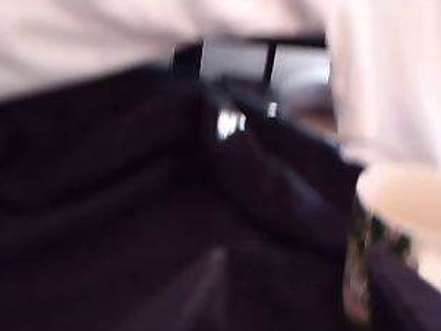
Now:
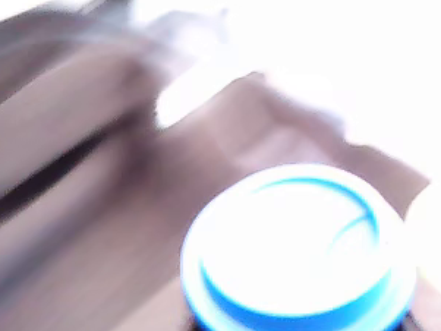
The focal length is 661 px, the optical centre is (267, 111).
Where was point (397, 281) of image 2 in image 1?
moved
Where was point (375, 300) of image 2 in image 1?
moved
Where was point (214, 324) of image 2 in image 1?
moved
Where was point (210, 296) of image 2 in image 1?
moved
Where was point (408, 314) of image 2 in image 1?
on the gripper
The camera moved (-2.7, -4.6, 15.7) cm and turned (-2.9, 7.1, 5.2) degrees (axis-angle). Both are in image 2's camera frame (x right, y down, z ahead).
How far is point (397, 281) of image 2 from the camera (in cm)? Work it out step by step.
Match in image 1: it moved, so can't triangulate
Estimated depth: about 9.4 cm
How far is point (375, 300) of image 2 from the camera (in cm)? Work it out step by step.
Match in image 1: it moved, so can't triangulate
Estimated depth: about 9.2 cm
